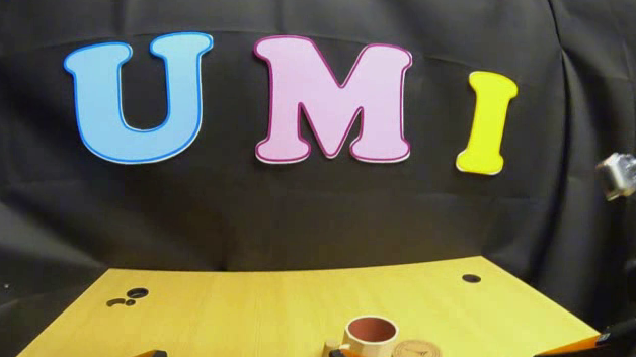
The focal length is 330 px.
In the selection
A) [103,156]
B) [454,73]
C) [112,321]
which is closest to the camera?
[112,321]

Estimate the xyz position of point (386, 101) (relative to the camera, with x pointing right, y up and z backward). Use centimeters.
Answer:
(15.7, 19.5, -69.9)

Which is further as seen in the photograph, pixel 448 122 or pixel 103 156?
pixel 448 122

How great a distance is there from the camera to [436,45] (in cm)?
69.8

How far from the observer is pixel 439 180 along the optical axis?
776mm

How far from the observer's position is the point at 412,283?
28.54 inches

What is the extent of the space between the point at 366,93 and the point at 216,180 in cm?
39.0

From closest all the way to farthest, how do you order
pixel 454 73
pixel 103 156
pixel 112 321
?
pixel 112 321, pixel 103 156, pixel 454 73

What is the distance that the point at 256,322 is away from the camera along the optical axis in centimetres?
53.6

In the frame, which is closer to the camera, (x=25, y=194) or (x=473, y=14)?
(x=25, y=194)

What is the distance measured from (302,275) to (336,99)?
465 millimetres

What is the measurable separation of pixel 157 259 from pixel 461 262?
0.828 metres

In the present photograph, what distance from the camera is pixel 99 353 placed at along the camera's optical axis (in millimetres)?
362

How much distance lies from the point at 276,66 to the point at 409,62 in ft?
1.004

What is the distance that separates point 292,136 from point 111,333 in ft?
1.860

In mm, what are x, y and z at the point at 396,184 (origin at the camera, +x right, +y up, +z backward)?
(187, -13, -754)

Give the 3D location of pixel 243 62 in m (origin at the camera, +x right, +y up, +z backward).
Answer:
(-0.140, 0.274, -0.615)

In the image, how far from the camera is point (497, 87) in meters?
0.751

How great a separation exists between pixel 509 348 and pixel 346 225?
1.588 feet

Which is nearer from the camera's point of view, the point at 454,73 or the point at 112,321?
the point at 112,321

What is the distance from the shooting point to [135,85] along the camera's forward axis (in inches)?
22.22

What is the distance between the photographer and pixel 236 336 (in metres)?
0.484

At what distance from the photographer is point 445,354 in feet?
1.490
